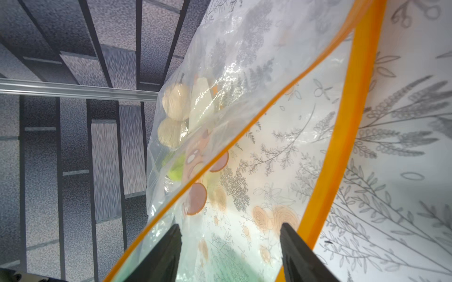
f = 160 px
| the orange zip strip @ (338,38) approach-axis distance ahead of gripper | 7.0 centimetres. |
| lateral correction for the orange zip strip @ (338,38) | Right 7.7 centimetres. |
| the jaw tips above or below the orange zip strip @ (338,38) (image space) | Below. |
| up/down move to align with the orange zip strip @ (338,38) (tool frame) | Up 9.9 centimetres. |
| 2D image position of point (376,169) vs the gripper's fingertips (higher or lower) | Higher. |
